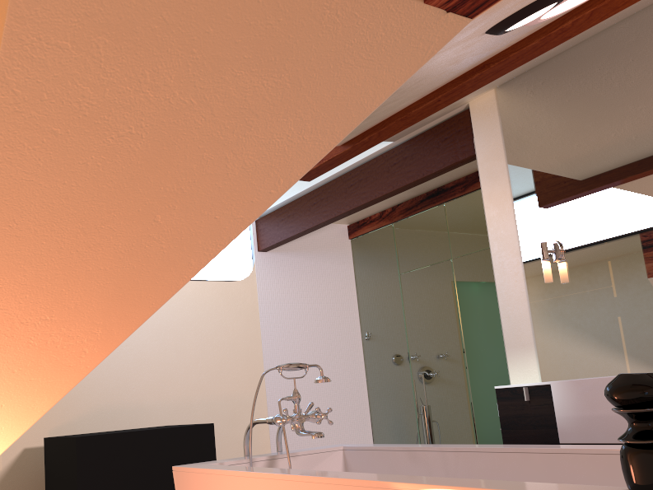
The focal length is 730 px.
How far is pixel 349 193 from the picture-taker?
17.6ft

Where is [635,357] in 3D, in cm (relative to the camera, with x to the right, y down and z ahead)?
(143, 52, 332)

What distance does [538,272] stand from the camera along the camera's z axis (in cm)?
382

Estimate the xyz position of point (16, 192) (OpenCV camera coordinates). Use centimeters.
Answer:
(-56, -9, 135)

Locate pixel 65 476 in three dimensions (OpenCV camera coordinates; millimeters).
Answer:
(-1587, 1408, 4407)

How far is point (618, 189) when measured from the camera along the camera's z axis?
345 cm

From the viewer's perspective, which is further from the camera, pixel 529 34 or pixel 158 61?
pixel 529 34

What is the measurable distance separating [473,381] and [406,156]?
1932 millimetres

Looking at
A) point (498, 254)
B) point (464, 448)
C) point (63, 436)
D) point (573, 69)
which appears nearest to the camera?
point (464, 448)

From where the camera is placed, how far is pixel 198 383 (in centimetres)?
590

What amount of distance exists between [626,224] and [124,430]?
138 inches

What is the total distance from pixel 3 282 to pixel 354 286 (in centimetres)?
557

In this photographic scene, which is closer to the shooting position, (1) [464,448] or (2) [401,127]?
(1) [464,448]

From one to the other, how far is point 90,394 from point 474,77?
3.88 m

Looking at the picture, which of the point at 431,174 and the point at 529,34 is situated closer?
the point at 529,34

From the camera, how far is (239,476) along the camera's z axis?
2.36 metres

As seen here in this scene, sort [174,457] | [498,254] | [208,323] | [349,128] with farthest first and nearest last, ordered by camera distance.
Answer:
[208,323] > [174,457] > [498,254] > [349,128]

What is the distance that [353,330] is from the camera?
6858 mm

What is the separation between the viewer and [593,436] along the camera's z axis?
9.77 feet

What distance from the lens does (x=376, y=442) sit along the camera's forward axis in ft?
21.8

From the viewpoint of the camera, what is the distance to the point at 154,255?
1.61m

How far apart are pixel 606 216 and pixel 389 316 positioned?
325 cm

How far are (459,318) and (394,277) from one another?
2.96 feet
